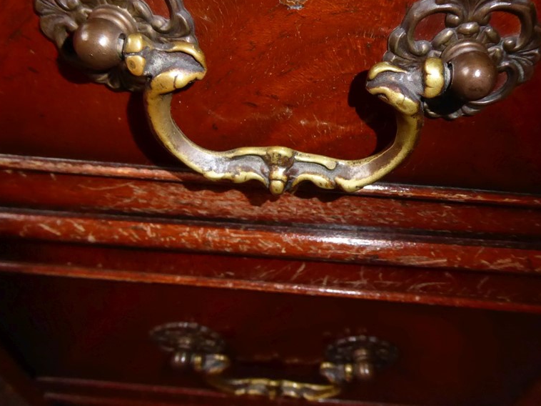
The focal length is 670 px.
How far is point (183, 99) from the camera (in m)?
0.193
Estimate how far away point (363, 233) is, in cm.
21.5
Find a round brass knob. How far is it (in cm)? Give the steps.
Pixel: (103, 37)
Opposite edges: (84, 66), (121, 8)
Size in the image = √((121 - 84)² + (66 - 8)²) = 69 px
Actual size ≈ 1.7 cm
Distance = focal length · actual size / size in the image = 670 · 1.7 / 69 = 16.5 cm
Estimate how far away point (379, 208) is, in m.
0.213
